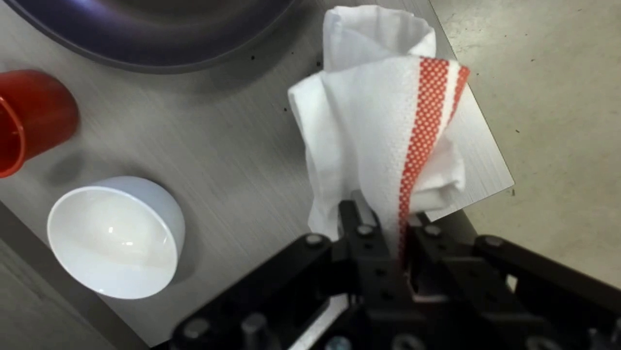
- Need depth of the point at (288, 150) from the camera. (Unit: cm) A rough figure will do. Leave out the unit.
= 37
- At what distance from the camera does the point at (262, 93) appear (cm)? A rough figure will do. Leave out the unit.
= 35
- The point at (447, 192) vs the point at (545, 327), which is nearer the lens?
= point at (545, 327)
